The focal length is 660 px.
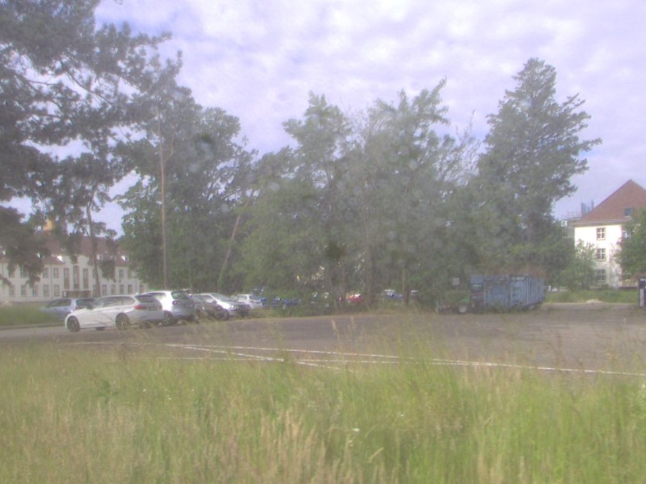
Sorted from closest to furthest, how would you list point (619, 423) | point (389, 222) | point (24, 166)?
1. point (619, 423)
2. point (24, 166)
3. point (389, 222)

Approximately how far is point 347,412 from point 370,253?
26.5 metres

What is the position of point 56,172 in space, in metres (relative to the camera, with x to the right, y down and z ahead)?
(-7.53, -1.89, 18.51)

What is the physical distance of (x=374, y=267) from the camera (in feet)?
107

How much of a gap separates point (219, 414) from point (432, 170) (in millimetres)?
25533

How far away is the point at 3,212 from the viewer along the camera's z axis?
41524 mm

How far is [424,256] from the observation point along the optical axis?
31468mm

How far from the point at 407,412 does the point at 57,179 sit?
17038mm

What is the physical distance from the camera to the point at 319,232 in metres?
30.5

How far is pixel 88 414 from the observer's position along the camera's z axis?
5068 millimetres

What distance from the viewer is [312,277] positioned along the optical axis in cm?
3501

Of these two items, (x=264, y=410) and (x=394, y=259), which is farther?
(x=394, y=259)

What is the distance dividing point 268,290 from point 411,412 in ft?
103

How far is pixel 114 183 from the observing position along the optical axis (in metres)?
19.8

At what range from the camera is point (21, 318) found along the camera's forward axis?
35496 mm

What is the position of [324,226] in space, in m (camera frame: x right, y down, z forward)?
(0.03, -0.69, 30.96)

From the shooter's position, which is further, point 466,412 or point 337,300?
point 337,300

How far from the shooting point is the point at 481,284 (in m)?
31.5

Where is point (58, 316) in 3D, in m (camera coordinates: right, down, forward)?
(-15.42, 4.15, 37.55)

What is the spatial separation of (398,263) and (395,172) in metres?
6.66

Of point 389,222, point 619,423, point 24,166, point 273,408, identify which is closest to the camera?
point 619,423

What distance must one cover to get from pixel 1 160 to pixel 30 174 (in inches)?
105

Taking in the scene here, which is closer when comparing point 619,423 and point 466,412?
point 619,423
